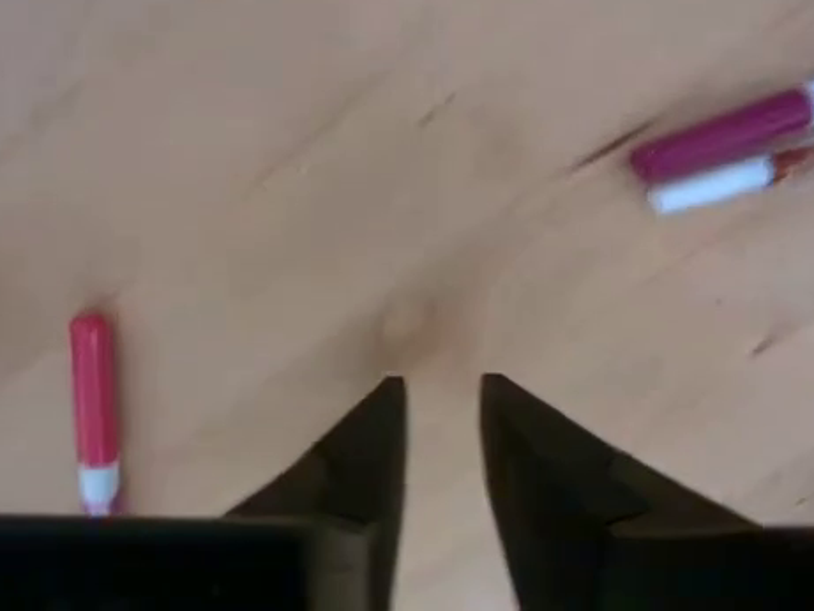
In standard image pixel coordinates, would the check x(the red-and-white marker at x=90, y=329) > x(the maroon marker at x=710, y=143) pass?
no
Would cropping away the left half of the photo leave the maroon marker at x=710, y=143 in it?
yes
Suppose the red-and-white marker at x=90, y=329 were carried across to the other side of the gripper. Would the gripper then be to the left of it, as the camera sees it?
yes
